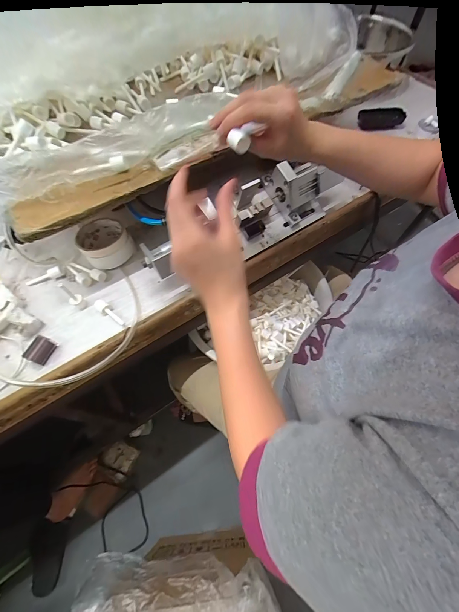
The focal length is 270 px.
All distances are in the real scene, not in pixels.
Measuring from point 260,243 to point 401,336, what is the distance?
0.350 metres

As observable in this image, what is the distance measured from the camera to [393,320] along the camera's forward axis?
18.2 cm

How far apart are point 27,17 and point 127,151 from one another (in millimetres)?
155

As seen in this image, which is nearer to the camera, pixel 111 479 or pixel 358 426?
pixel 358 426

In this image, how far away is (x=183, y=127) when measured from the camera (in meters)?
0.419

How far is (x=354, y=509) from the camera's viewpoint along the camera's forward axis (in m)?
0.131

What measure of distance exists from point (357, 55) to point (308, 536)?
0.705 m

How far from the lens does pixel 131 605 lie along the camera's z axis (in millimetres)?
460

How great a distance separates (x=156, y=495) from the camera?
0.896m

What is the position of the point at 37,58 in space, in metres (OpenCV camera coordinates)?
(-0.266, -0.343, 0.372)

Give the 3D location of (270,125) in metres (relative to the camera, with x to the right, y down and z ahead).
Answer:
(0.046, -0.202, 0.301)

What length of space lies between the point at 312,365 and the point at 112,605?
57.8 cm

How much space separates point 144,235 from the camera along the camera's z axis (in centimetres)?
55.2

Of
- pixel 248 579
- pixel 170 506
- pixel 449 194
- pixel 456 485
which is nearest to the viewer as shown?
pixel 456 485

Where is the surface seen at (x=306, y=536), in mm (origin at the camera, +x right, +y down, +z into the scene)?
(44, 132, 154)

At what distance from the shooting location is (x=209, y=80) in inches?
19.82

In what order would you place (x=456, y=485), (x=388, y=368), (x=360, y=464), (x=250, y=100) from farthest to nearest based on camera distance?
(x=250, y=100) → (x=388, y=368) → (x=360, y=464) → (x=456, y=485)

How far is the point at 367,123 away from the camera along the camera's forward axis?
677 millimetres

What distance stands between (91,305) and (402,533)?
48.3 centimetres

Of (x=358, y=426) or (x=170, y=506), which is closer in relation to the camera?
(x=358, y=426)

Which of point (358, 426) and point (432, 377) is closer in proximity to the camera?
point (432, 377)

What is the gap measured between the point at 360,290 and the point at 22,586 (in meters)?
1.287

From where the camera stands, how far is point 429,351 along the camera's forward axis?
0.507ft
